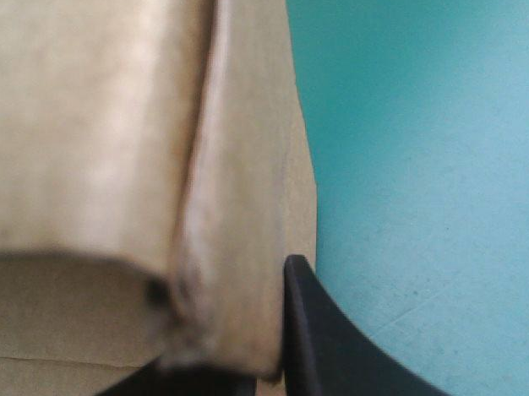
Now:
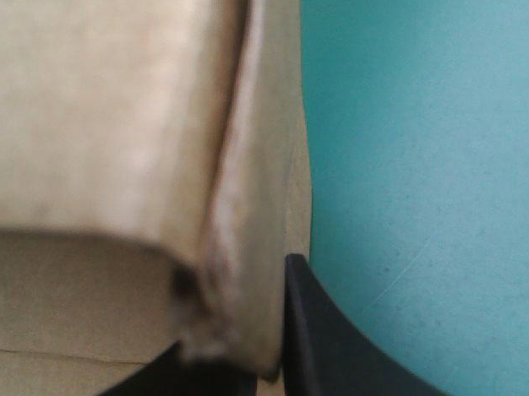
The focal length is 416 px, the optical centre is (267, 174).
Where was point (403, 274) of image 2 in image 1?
[430, 300]
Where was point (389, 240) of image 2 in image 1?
[422, 265]
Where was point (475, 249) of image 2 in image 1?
[503, 291]
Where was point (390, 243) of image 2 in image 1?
[423, 268]
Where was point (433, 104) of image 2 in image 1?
[486, 146]
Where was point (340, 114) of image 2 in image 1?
[394, 136]
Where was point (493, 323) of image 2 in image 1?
[507, 363]
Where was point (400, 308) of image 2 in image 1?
[421, 331]
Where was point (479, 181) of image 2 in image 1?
[518, 229]
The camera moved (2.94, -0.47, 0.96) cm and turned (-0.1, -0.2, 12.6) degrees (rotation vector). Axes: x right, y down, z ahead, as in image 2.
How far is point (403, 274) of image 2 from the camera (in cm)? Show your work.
Same point in image 1: (430, 300)
Lens distortion: small
Corrected for the turn = (430, 300) rotated by (0.1, 0.2, -12.6) degrees = (455, 261)
Disparity in x = 455 − 403 = 52 px
Pixels from centre = 455 − 267 = 188 px
Depth = (focal length × move right − pixels from centre × move ahead) / disparity = (416 × 2.94 − 188 × 0.96) / 52 = (1223.04 − 180.48) / 52 = 1042.56 / 52 = 20.0 cm
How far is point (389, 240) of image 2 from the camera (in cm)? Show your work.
Same point in image 1: (422, 265)
Lens distortion: small
Corrected for the turn = (422, 265) rotated by (0.1, 0.2, -12.6) degrees = (440, 228)
Disparity in x = 440 − 389 = 51 px
Pixels from centre = 440 − 267 = 173 px
Depth = (focal length × move right − pixels from centre × move ahead) / disparity = (416 × 2.94 − 173 × 0.96) / 51 = (1223.04 − 166.08) / 51 = 1056.96 / 51 = 20.7 cm
